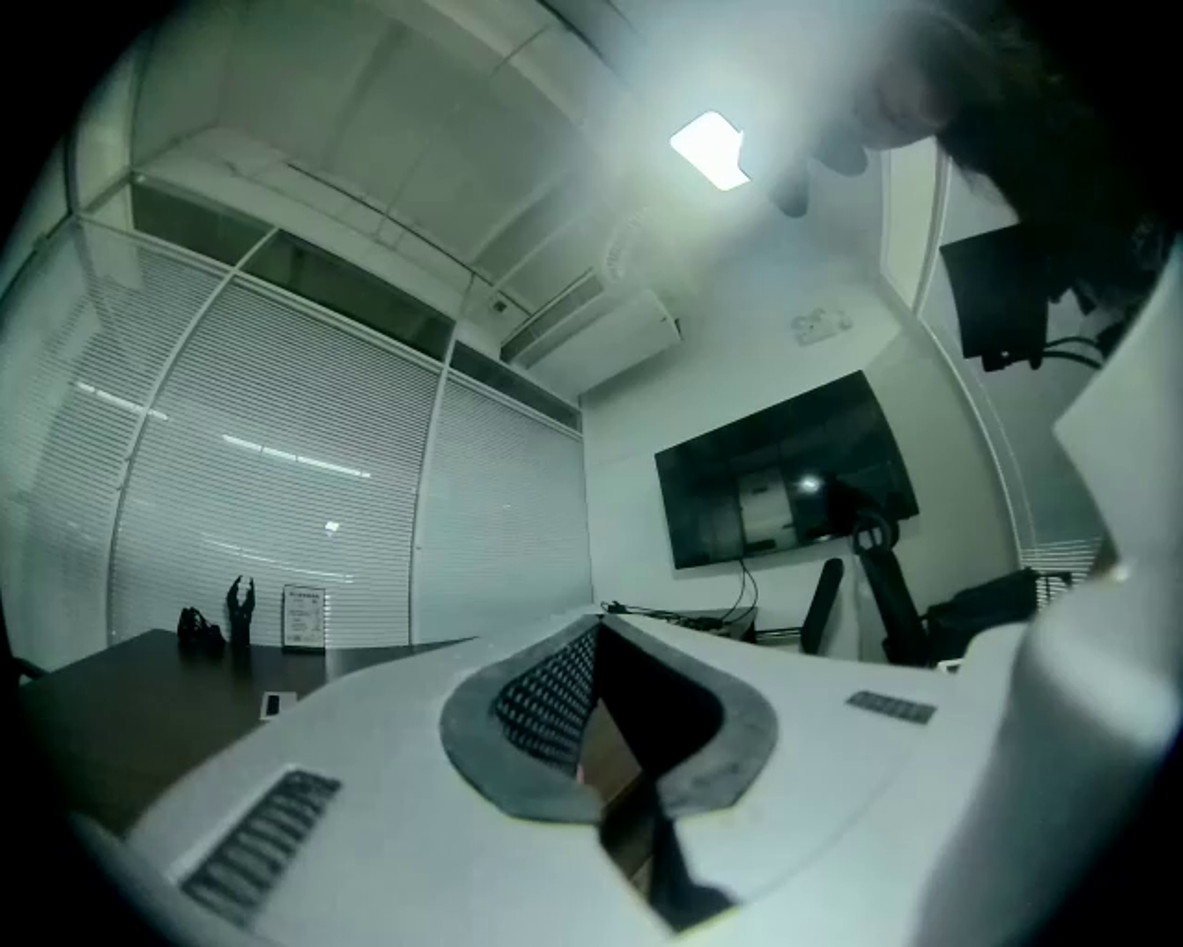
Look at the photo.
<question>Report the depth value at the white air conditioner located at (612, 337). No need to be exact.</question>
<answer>188 centimeters.</answer>
